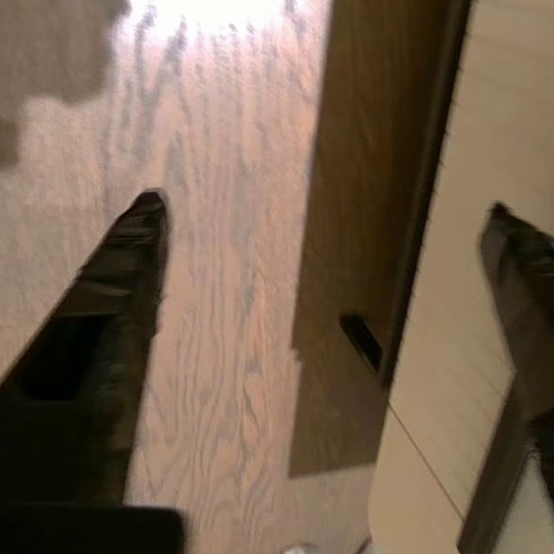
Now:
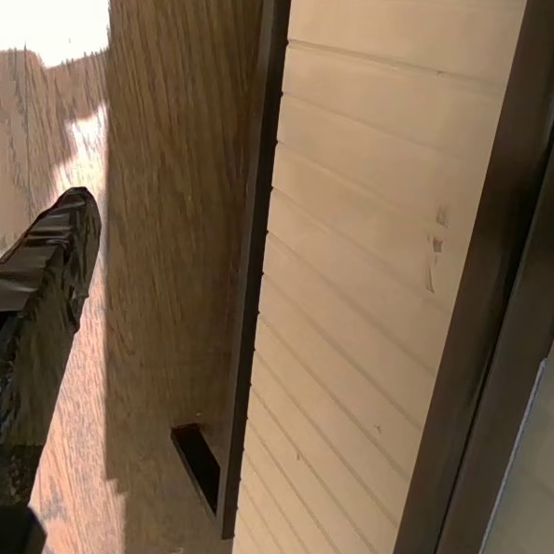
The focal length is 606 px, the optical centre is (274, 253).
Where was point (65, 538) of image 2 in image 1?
[258, 389]
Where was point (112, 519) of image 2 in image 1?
[291, 379]
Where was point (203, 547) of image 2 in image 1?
[357, 409]
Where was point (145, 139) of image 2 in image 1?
[345, 97]
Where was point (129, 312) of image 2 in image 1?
[320, 224]
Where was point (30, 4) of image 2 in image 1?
[280, 2]
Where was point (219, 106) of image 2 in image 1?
[399, 73]
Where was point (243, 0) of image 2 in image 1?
out of view
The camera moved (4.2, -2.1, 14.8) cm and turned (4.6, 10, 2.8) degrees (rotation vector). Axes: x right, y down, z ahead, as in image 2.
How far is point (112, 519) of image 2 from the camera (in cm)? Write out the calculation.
Same point in image 1: (291, 379)
Lens distortion: small
Corrected for the turn = (291, 379) rotated by (-4.6, -10, -2.8) degrees = (191, 434)
Disparity in y = 434 − 519 = -85 px
Pixels from centre = 434 − 253 = 181 px
Depth = (focal length × move down − pixels from centre × move ahead) ÷ disparity = (606 × (-2.1) − 181 × 14.8) ÷ (-85) = (-1272.6 − 2678.8) ÷ (-85) = -3951.4 ÷ (-85) = 46.5 cm
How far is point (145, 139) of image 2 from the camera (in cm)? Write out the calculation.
Same point in image 1: (345, 97)
Lens distortion: small
Corrected for the turn = (345, 97) rotated by (-4.6, -10, -2.8) degrees = (232, 148)
Disparity in x = 232 − 145 = 87 px
Pixels from centre = 232 − 274 = -42 px
Depth = (focal length × move right − pixels from centre × move ahead) ÷ disparity = (606 × 4.2 − (-42) × 14.8) ÷ 87 = (2545.2 − (-621.6)) ÷ 87 = 3166.8 ÷ 87 = 36.4 cm
